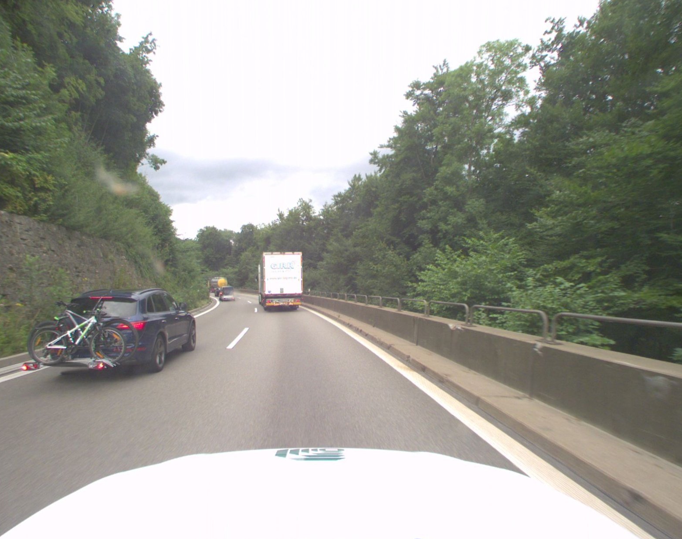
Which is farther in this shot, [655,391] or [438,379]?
[438,379]

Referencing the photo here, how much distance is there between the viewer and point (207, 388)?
6.33 m

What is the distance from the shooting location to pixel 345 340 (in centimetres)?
1241

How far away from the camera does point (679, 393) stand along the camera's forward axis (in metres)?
3.53

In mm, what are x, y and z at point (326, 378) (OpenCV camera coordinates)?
(-270, 1827, 7100)

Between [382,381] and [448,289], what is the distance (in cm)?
1314

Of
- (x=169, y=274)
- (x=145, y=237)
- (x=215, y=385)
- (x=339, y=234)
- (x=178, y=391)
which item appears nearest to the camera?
(x=178, y=391)

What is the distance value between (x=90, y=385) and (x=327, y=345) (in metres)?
6.42

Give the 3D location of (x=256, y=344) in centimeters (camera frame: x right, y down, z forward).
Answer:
(-247, 212, 1188)

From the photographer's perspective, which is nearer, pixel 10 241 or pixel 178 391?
pixel 178 391

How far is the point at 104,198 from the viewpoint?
1865 cm

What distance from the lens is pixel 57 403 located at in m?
5.32

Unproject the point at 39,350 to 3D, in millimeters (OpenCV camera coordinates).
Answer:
(-4225, 1120, 5504)

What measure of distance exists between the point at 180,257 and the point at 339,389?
28.3 meters

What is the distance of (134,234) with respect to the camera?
21.1m

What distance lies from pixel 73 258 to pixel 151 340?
31.3 ft

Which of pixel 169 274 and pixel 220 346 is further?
pixel 169 274

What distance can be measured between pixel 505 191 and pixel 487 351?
28052 millimetres

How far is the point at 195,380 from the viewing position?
6.96 metres

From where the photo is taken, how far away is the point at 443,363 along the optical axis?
7.69m

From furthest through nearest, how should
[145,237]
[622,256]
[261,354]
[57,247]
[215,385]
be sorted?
[145,237], [622,256], [57,247], [261,354], [215,385]

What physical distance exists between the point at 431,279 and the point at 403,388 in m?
17.3

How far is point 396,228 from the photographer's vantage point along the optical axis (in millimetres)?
45117
